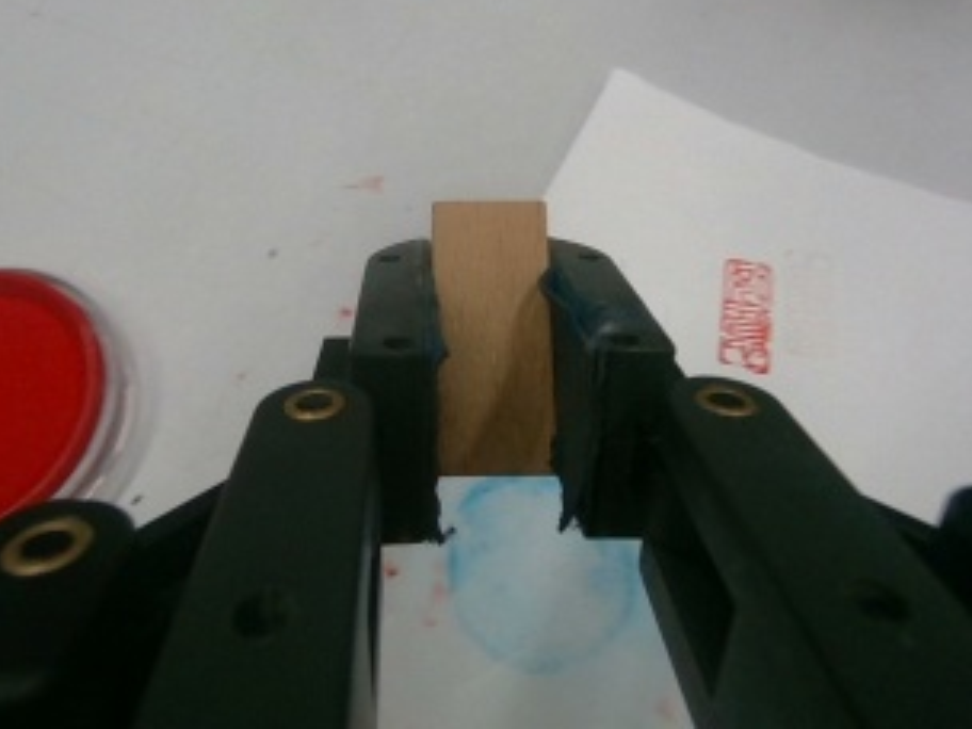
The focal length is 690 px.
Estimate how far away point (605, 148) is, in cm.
21.0
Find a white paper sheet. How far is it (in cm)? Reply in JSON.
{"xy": [893, 346], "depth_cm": 18.5}
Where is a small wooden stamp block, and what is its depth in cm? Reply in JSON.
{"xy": [490, 337], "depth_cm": 10.2}
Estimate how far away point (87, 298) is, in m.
0.20
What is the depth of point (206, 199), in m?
0.21
